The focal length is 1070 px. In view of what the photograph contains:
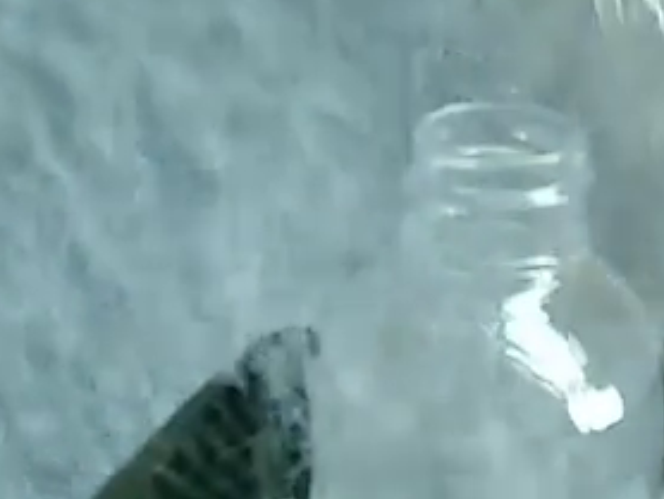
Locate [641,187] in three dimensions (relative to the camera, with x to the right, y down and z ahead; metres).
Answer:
(0.057, -0.011, 0.195)

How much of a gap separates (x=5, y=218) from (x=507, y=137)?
8.7 cm

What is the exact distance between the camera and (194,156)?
0.197 metres

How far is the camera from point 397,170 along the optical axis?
19.5 centimetres

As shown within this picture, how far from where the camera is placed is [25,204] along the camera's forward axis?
0.196 meters

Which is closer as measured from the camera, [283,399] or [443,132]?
[283,399]

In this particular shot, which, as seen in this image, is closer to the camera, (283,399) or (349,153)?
(283,399)

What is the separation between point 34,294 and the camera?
0.194m

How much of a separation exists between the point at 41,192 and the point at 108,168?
11 millimetres

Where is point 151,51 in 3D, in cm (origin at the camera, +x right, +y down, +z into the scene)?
(-3.2, -3.6, 19.9)

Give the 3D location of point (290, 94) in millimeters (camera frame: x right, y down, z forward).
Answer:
(-8, -28, 198)

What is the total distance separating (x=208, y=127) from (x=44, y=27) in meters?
0.033

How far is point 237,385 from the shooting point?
11.8 cm

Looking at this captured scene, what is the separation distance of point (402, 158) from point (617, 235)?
0.042 meters

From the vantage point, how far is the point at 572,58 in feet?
0.648

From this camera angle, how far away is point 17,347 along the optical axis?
0.193m

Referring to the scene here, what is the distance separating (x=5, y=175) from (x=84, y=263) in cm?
2.0

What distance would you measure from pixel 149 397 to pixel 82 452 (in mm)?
13

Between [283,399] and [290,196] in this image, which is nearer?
[283,399]

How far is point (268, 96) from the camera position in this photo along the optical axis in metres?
0.198

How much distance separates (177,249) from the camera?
19.5 centimetres
